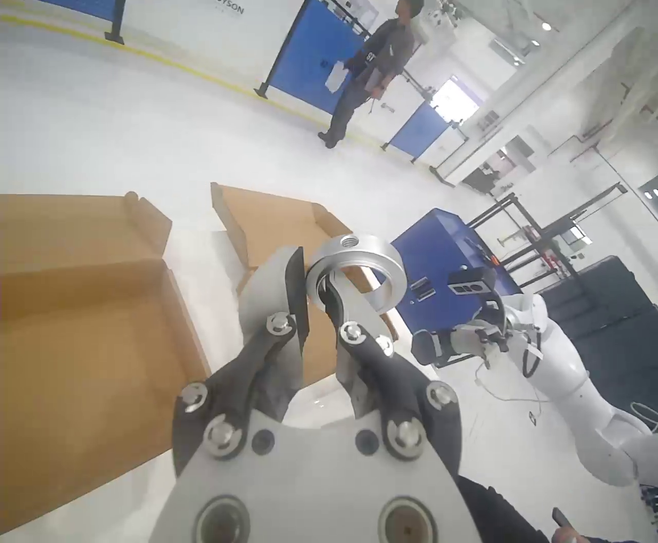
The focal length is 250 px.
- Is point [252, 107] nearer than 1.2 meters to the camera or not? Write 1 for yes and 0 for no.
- 0
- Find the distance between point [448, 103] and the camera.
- 4.71 meters
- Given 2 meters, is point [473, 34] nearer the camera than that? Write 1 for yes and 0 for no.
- 0
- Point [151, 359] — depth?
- 0.33 meters
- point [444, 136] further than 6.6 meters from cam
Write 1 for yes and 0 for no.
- 0
